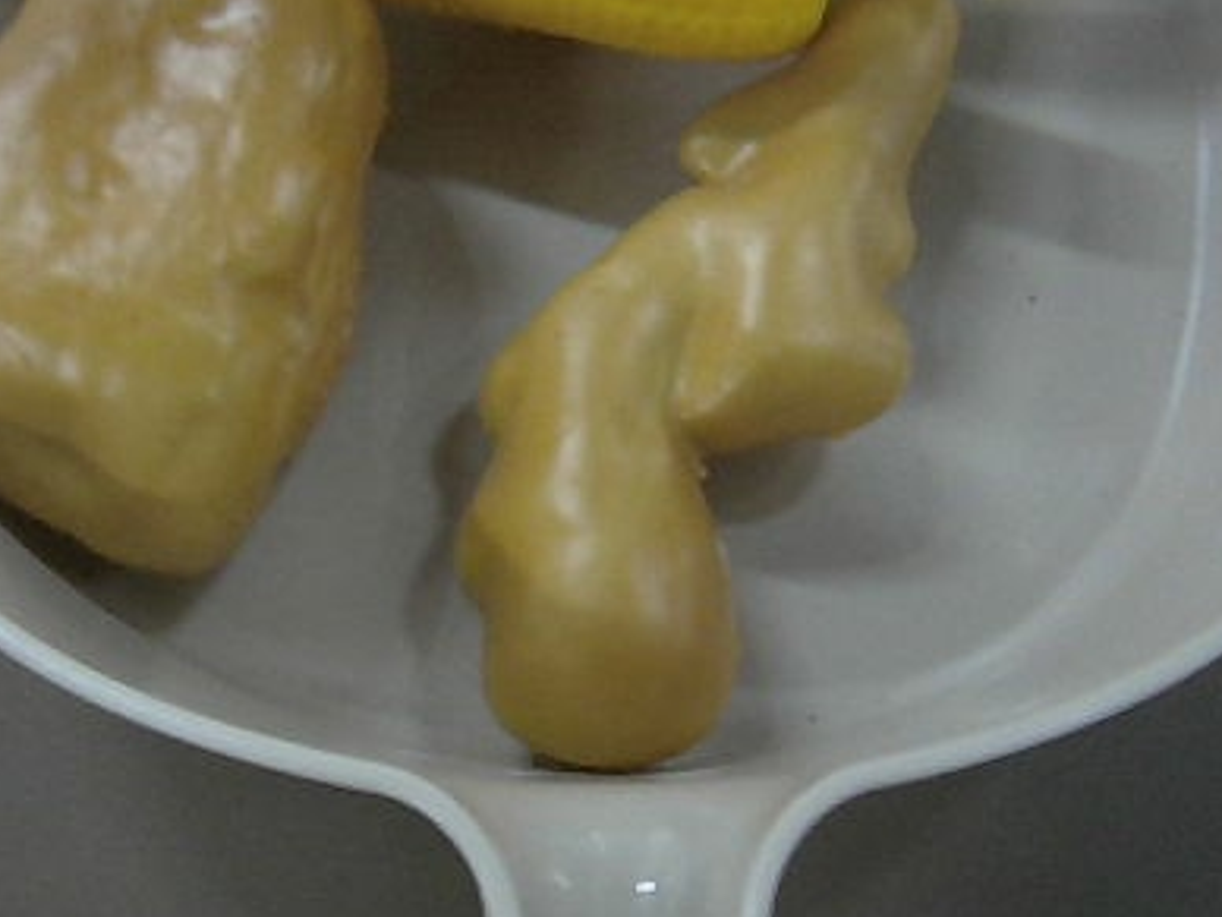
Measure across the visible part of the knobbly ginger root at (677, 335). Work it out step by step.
Physical size ≈ 4.5 cm
Edges: (577, 279), (849, 431)
Size in the image = √((849 − 577)² + (431 − 279)²) = 312 px
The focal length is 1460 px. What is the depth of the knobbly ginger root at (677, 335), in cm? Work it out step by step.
Distance from the camera = focal length × physical size / size in the image = 1460 × 4.5 / 312 = 21.1 cm
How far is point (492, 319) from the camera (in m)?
0.237
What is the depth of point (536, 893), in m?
0.159
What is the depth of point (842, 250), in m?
0.208
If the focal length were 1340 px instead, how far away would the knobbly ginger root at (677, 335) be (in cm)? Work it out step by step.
Distance from the camera = focal length × physical size / size in the image = 1340 × 4.5 / 312 = 19.3 cm
